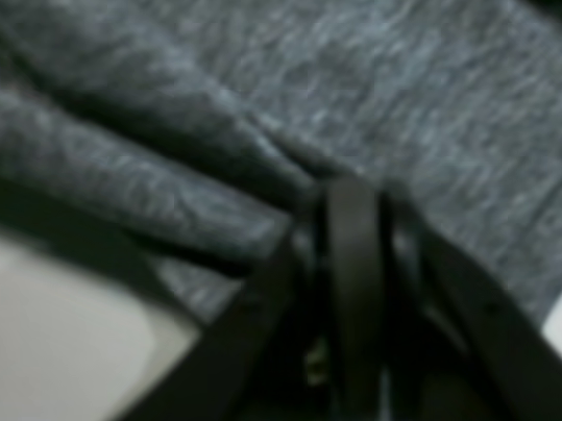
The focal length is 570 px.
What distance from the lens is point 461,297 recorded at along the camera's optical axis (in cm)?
8.0

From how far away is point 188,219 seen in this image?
12.8 cm

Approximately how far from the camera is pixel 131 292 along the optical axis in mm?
146

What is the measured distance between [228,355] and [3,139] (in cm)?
8.2

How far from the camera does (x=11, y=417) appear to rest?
0.142 m

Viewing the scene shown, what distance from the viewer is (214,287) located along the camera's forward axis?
0.438ft

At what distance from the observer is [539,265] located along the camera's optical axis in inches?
5.11

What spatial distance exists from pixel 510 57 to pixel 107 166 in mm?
97

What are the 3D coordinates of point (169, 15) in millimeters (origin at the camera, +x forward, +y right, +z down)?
(142, -24, -44)

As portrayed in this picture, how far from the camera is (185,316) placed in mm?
142

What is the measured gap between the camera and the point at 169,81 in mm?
128

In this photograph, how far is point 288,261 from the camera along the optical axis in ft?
0.310

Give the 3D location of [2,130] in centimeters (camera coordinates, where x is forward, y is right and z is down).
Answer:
(13.0, -5.6, -1.6)

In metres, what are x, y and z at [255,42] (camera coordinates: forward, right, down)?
(0.140, -0.005, -0.039)
